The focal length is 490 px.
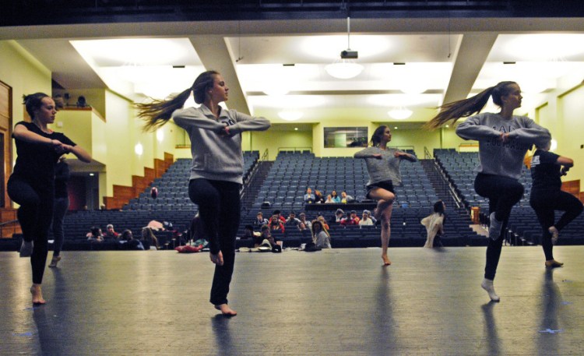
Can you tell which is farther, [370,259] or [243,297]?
[370,259]

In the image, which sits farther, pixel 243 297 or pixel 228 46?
pixel 228 46

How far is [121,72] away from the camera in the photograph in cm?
1720

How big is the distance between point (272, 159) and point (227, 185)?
2709 centimetres

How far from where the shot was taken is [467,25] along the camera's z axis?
12.9m

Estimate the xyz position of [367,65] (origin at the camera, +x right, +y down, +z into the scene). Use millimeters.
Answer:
(2834, -4258, 18641)

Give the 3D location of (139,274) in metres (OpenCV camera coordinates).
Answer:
(-1.35, 0.85, 4.37)

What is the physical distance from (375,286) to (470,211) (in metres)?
12.0

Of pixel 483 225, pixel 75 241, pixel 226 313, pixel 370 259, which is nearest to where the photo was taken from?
pixel 226 313

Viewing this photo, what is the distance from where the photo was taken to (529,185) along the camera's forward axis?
1811 cm

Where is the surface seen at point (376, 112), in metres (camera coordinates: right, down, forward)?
(4.43, -3.43, 25.91)

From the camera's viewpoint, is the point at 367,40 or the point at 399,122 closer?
the point at 367,40

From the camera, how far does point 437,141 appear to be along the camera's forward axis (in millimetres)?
28984

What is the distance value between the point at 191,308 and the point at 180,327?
48cm

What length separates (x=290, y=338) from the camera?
7.16ft

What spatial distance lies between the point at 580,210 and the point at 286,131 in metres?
25.7

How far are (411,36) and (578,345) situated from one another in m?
13.7

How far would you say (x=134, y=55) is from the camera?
16.2 meters

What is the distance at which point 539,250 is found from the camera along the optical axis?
604 cm

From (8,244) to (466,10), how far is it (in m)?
11.3

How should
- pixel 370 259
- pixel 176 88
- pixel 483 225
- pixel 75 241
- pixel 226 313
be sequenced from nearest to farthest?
pixel 226 313 < pixel 370 259 < pixel 75 241 < pixel 483 225 < pixel 176 88

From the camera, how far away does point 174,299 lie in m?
3.16

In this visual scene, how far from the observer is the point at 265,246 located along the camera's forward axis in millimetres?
7027
